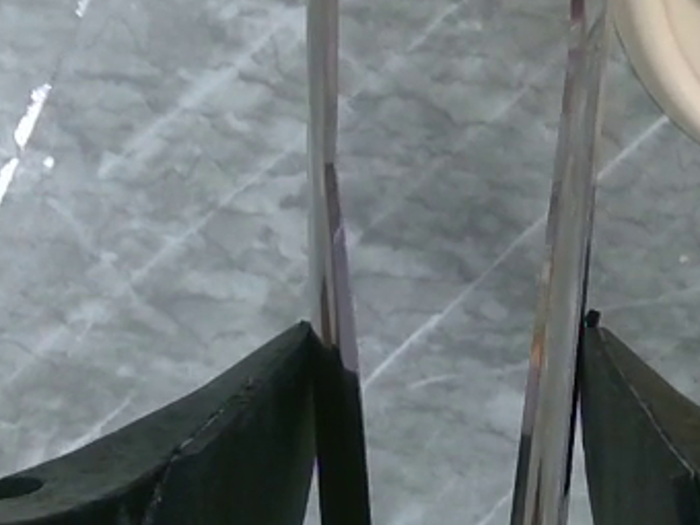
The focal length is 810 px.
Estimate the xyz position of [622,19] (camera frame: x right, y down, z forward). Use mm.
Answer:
(86, -77, 244)

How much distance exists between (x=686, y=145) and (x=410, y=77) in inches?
3.99

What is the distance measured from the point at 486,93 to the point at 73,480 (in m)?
0.20

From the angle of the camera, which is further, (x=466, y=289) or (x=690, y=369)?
(x=690, y=369)

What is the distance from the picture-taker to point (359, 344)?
0.897ft

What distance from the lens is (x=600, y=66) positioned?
0.25 meters

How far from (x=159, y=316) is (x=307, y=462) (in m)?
0.14

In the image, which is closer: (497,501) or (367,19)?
(367,19)

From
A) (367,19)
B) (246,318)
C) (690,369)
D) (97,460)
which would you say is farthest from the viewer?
(690,369)

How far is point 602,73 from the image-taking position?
25.0cm

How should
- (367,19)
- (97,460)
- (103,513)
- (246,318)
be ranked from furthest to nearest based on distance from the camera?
(246,318) > (367,19) > (97,460) > (103,513)

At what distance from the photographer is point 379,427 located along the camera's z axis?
28.5cm

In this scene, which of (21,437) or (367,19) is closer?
(367,19)

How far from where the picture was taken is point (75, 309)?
257 millimetres

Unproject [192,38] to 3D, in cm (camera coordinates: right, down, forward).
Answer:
(-4.4, -6.3, 23.6)

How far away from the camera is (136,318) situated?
0.854ft

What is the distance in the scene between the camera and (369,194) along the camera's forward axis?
0.26 m

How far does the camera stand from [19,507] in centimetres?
7.0

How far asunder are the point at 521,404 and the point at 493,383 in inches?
0.59

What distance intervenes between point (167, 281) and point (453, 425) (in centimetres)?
11.0

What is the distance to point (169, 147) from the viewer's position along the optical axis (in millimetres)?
245

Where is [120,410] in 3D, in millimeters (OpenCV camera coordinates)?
(-71, 46, 269)

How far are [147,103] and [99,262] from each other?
0.05 meters
